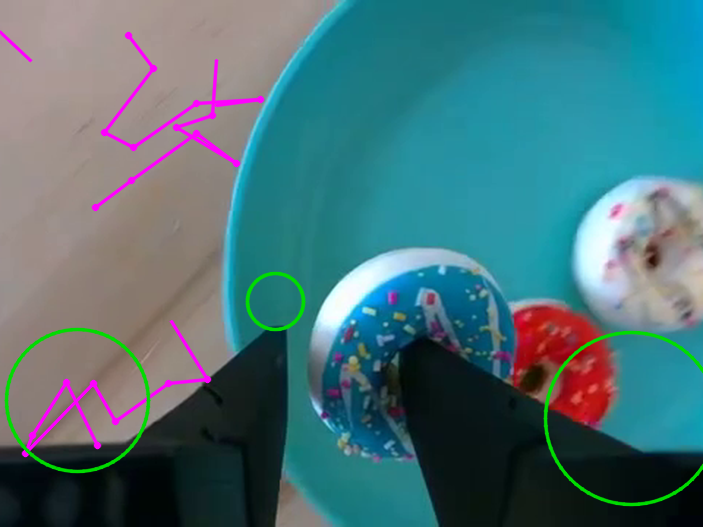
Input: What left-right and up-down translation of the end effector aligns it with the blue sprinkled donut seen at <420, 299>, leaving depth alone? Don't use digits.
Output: right by fourteen millimetres, up by fourteen millimetres
